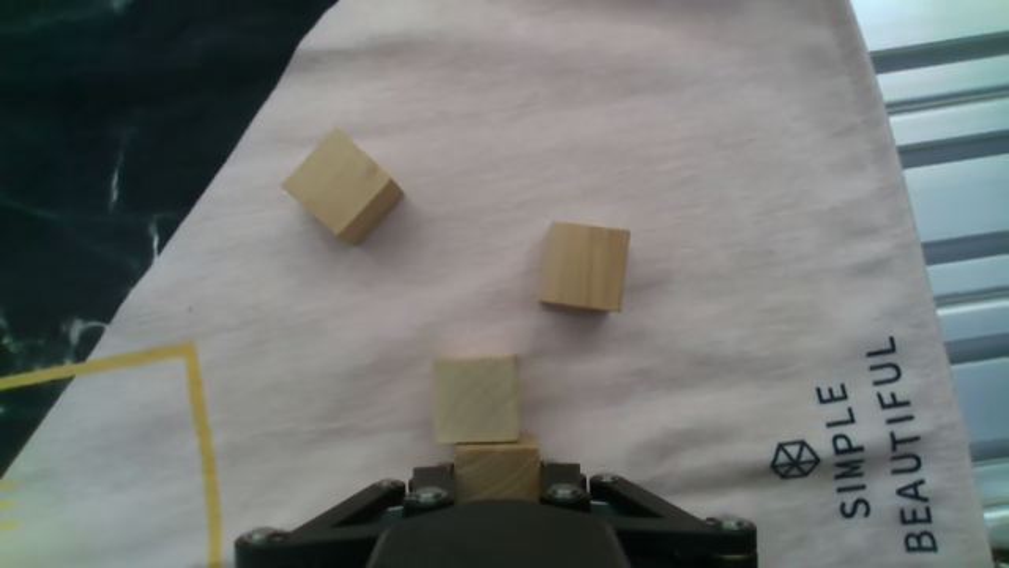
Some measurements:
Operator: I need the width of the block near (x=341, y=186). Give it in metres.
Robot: Approx. 0.036 metres
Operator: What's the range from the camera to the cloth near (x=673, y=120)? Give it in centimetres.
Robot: Approx. 29.1 centimetres
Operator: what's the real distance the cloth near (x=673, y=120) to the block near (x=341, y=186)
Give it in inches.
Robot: Approx. 5.3 inches
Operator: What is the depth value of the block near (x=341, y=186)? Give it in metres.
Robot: Approx. 0.264 metres
